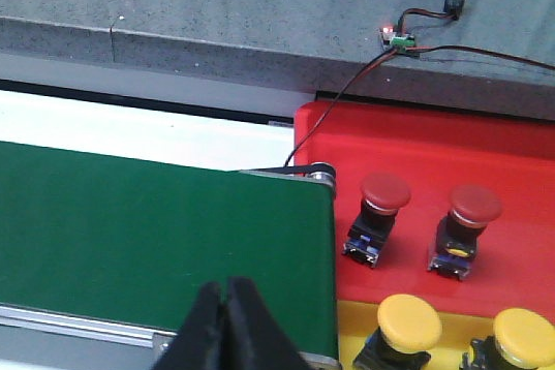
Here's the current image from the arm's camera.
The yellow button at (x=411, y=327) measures 4 centimeters across.
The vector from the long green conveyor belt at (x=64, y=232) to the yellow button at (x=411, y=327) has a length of 24 centimeters.
